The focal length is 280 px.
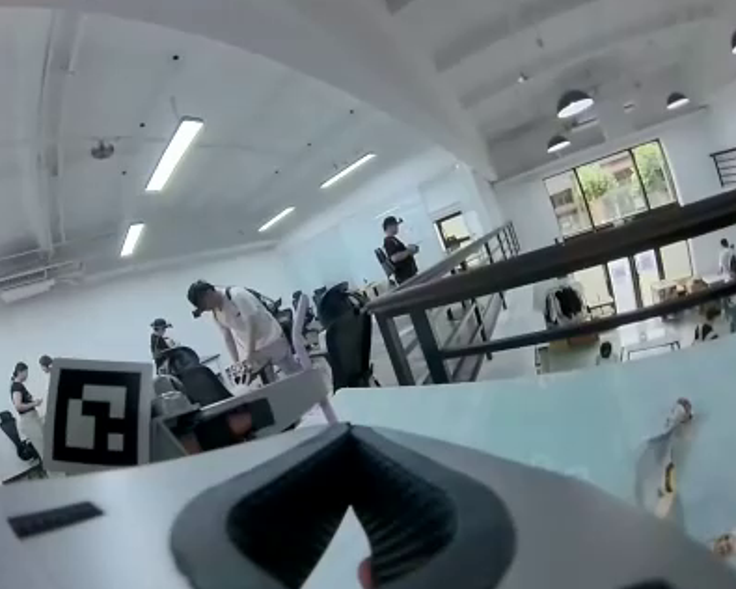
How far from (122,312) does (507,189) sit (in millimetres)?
8036

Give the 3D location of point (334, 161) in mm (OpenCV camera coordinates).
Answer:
(-673, -2695, 5343)

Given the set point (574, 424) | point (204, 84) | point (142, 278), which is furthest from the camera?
point (142, 278)

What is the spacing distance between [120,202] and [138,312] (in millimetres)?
1943

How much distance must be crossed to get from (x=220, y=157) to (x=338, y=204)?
8.071ft

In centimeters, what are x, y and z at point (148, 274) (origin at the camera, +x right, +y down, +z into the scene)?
(-402.9, -35.0, 437.4)

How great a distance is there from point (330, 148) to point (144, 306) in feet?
14.854

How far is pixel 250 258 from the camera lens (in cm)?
570.6

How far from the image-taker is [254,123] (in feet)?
11.080

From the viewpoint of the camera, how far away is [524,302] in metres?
3.241

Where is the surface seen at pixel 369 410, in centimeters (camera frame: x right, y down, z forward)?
(0.6, 32.2, 74.6)

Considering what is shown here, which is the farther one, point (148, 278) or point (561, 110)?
point (148, 278)

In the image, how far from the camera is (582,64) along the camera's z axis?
3414 millimetres

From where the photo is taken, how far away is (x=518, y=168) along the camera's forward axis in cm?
542.2

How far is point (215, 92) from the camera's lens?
249.2cm

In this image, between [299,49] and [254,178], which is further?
[254,178]

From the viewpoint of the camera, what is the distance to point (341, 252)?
5.496 meters

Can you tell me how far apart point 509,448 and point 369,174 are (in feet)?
18.585

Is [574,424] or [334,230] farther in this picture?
[334,230]

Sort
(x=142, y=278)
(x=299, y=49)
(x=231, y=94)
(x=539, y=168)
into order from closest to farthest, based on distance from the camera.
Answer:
(x=299, y=49)
(x=231, y=94)
(x=142, y=278)
(x=539, y=168)

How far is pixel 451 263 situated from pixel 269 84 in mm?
3043

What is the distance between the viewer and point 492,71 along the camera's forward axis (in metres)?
3.543

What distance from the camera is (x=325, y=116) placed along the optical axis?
389.7 centimetres
